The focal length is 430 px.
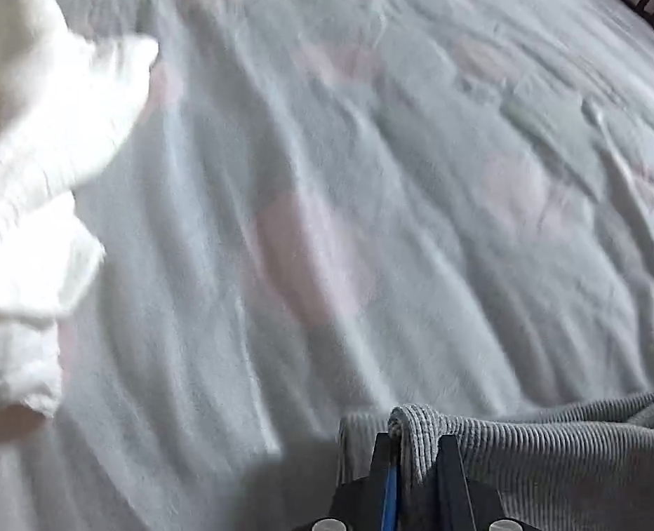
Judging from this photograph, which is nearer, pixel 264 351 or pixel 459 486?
pixel 459 486

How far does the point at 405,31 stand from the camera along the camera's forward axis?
1.191 ft

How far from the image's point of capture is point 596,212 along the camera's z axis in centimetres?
26.1

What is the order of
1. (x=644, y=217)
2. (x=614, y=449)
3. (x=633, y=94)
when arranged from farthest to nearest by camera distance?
(x=633, y=94), (x=644, y=217), (x=614, y=449)

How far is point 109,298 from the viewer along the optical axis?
17.7 centimetres

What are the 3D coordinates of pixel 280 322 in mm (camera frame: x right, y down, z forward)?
(-20, 24, 183)

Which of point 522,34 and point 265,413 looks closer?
point 265,413

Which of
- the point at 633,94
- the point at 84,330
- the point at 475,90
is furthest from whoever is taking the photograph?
the point at 633,94

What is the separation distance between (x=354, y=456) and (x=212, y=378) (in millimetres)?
64

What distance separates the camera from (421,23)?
38.2cm

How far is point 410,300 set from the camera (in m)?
0.198

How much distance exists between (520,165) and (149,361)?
9.96 inches

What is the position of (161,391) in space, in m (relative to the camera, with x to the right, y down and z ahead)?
(-0.068, 0.047, 0.159)

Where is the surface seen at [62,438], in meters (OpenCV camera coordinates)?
(-0.111, 0.062, 0.141)

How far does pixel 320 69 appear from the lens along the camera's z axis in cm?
30.0

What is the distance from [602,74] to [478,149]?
31.0 centimetres

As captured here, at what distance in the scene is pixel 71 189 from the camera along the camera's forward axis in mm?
189

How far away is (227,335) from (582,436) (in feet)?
0.476

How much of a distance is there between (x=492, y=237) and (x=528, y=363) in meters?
0.075

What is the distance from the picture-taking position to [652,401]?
151mm

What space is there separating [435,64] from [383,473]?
0.333 metres

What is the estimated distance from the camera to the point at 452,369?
0.181 metres

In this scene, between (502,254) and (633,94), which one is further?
(633,94)
